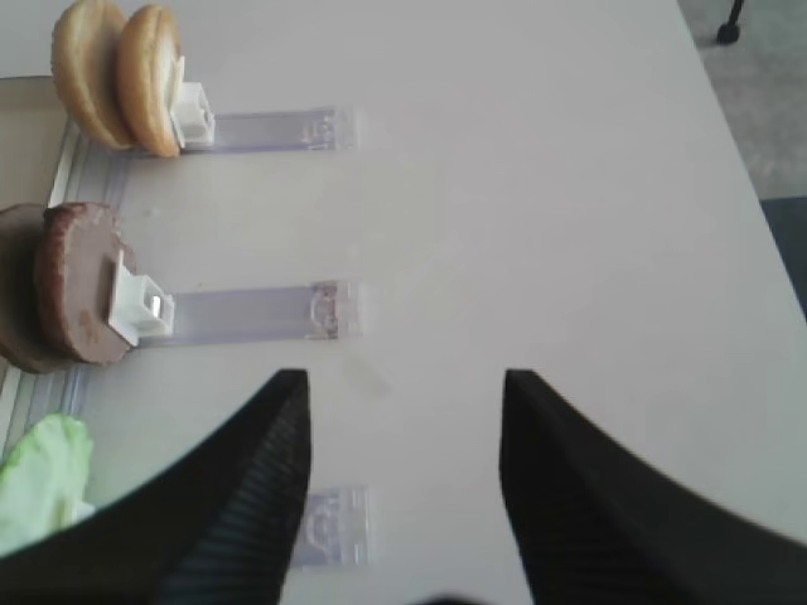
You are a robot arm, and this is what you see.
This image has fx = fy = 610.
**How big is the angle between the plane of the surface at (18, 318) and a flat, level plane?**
77 deg

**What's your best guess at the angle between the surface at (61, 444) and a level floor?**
89 deg

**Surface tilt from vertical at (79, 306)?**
2 deg

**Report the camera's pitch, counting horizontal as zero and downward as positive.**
64 deg

